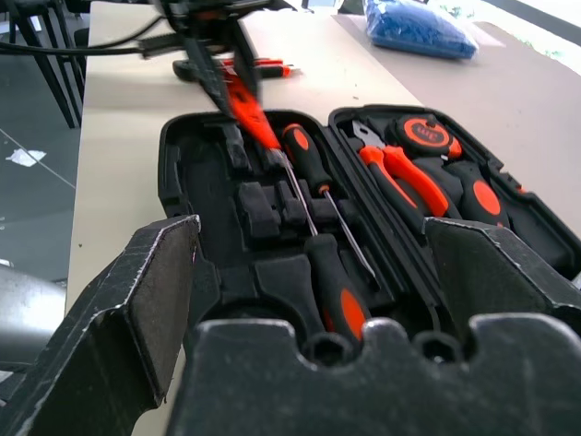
depth margin the point at <51, 310> over the point at <192, 194> - 4.4 in.
measured distance the point at <415, 300> to the point at <303, 16> - 23.2 in.
d(the point at <192, 194>, the point at <51, 310>) - 9.4 in.
